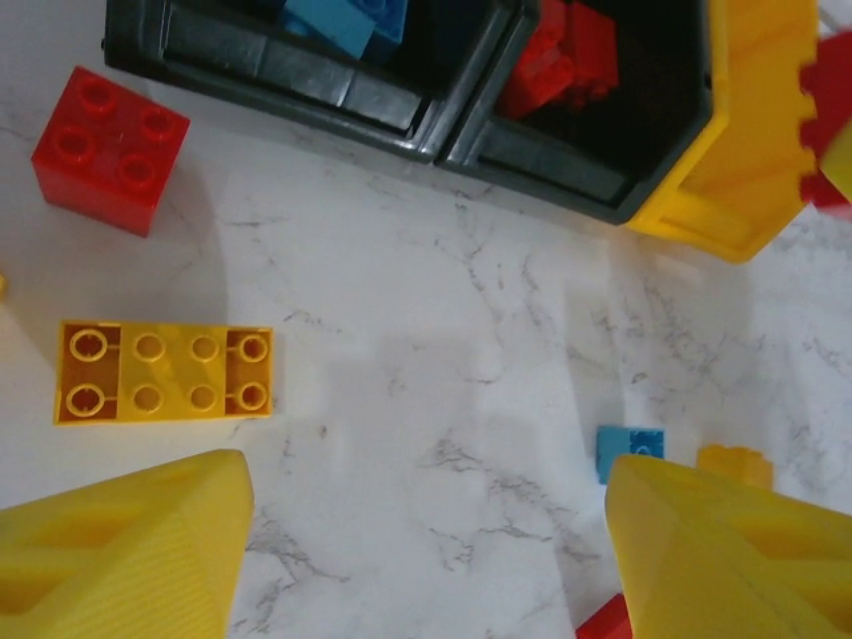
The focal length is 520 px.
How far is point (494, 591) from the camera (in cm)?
24.5
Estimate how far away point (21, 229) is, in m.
0.17
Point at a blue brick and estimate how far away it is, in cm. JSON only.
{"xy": [617, 439], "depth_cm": 27.9}
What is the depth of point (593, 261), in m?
0.30
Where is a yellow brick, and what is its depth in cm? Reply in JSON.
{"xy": [740, 465], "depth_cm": 31.6}
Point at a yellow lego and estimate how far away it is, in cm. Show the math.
Position in the image: (125, 372)
Endpoints: (162, 419), (165, 325)
Size in pixels = √((165 − 162)² + (419 − 325)²) = 94 px
Actual size ≈ 3.0 cm
Depth = focal length × actual size / size in pixels = 520 × 3.0 / 94 = 16.6 cm
